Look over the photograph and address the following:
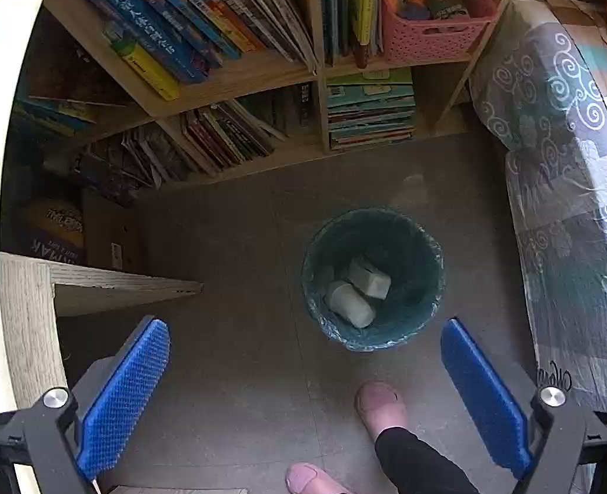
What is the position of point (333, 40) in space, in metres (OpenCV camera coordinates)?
(0.045, -0.310, 0.486)

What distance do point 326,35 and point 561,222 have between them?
0.516 meters

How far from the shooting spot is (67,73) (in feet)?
1.514

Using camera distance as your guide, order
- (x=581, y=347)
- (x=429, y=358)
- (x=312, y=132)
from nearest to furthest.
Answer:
(x=581, y=347) < (x=429, y=358) < (x=312, y=132)

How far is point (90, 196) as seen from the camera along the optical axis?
0.661 meters

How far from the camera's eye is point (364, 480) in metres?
0.789

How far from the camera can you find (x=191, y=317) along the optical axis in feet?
2.878

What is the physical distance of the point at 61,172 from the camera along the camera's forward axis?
0.630m

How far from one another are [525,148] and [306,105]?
52.8 cm

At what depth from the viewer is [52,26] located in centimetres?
40.8

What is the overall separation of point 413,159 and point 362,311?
426 millimetres

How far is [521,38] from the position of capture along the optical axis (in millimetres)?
496

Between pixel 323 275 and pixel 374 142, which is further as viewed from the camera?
pixel 374 142

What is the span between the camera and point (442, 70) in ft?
2.214

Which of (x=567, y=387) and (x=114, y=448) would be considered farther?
(x=567, y=387)

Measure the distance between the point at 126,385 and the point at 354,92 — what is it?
71.1cm

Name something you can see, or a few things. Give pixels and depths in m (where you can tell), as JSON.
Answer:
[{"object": "bed", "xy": [598, 214], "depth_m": 0.434}, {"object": "thin plastic liner", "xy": [333, 326], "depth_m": 0.601}, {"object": "grey floor", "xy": [233, 238], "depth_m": 0.900}, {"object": "bookshelf", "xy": [245, 26]}, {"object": "teal trash bin", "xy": [373, 279], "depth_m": 0.740}]

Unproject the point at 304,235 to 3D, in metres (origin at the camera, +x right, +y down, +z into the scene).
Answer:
(0.004, -0.028, 0.892)
